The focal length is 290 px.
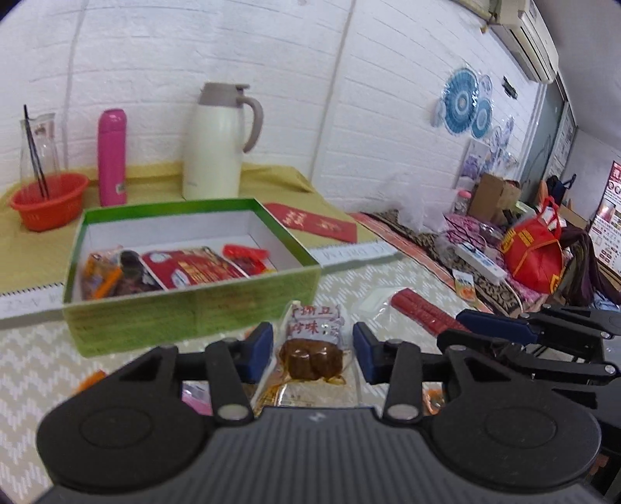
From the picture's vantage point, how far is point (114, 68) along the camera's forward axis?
1.268 feet

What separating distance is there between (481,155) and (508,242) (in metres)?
0.635

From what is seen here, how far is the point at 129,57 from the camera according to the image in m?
0.394

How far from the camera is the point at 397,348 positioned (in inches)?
3.92

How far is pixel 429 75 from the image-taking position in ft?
2.801

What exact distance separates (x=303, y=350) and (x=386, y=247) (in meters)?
0.468

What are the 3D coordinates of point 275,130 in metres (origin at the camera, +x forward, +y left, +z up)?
(0.695, 0.116, 0.332)

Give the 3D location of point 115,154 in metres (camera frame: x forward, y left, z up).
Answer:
(0.432, 0.398, 0.202)

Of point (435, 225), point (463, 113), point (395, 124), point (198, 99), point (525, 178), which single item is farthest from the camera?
point (525, 178)

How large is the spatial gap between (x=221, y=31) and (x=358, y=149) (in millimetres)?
558

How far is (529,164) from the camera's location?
1.828 meters

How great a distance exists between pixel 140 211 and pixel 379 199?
0.858 m

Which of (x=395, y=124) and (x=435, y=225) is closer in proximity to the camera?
(x=395, y=124)

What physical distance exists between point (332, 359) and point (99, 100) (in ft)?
2.183

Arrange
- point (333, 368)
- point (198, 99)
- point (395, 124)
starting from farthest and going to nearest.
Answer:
1. point (395, 124)
2. point (198, 99)
3. point (333, 368)

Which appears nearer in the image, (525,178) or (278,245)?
(278,245)

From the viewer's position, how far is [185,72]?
0.488 meters

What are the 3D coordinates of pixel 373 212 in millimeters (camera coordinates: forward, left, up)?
(1077, -201, 173)

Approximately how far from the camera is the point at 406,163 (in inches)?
40.88

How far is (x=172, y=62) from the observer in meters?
0.458

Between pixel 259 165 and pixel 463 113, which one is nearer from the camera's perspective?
pixel 259 165

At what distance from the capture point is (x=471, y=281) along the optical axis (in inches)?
27.81

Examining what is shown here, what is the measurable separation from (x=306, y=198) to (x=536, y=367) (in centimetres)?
68.2
